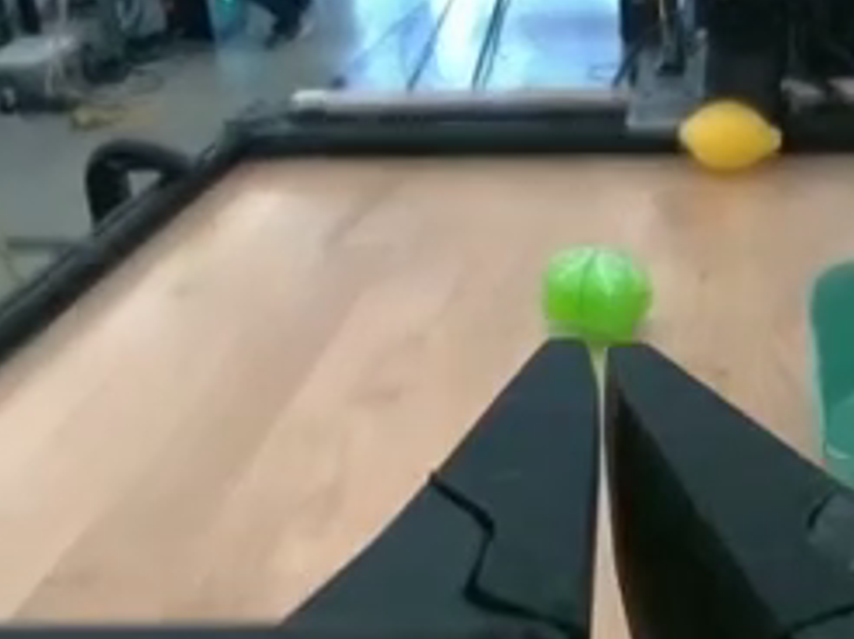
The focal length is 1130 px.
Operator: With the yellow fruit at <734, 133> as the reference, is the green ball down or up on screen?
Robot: Down.
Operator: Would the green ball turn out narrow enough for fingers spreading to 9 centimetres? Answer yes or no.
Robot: Yes.
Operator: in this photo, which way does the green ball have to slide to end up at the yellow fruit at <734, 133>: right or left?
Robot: Right.
